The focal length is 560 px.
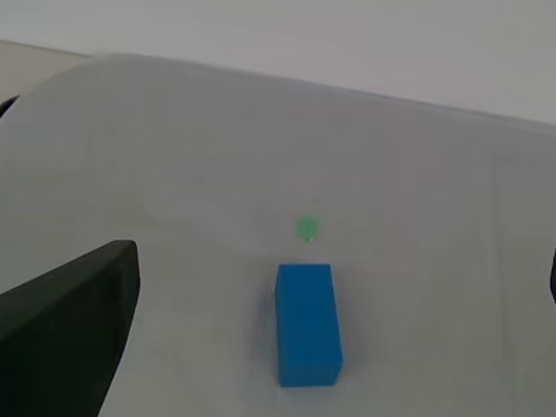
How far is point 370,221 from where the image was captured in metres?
0.493

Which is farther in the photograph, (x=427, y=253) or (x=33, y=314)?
(x=427, y=253)

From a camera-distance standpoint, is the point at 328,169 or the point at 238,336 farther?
the point at 328,169

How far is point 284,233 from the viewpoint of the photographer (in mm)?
482

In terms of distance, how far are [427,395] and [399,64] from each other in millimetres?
309

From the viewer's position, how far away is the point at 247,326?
42.8cm

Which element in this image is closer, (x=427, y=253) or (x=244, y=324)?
(x=244, y=324)

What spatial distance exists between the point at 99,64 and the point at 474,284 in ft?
1.417

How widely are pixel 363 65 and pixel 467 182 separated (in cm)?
15.3

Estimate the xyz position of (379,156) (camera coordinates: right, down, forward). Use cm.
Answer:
(9.9, -5.1, 54.1)

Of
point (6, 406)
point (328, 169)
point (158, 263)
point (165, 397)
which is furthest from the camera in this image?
point (328, 169)

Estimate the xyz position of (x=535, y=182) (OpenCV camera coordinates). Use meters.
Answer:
(0.250, -0.025, 0.534)

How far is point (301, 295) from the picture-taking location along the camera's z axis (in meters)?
0.406

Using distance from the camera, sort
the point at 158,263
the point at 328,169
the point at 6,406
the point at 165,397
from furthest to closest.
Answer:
the point at 328,169
the point at 158,263
the point at 165,397
the point at 6,406

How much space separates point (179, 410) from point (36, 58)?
413mm

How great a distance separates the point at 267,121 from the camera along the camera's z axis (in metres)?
0.559

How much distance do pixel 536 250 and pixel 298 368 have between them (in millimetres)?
247

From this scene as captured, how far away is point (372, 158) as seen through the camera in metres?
0.539

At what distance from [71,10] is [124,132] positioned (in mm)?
143

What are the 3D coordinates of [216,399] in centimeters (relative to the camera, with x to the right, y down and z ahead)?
(-4.2, 13.1, 39.4)

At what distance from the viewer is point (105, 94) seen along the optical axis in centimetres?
56.5

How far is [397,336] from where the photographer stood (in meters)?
0.429

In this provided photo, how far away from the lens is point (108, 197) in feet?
1.619
